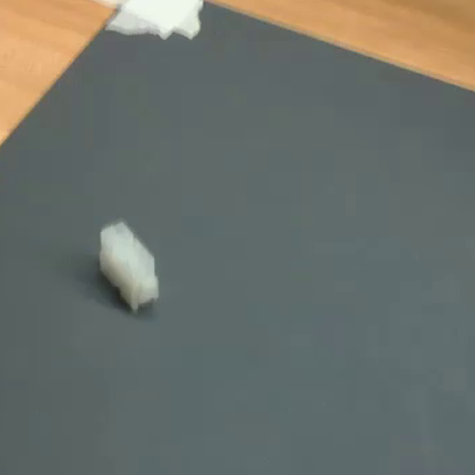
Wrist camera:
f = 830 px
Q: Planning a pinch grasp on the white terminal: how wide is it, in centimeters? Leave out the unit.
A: 1.9
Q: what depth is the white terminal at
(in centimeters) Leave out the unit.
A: 31.4
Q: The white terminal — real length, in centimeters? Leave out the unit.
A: 3.3
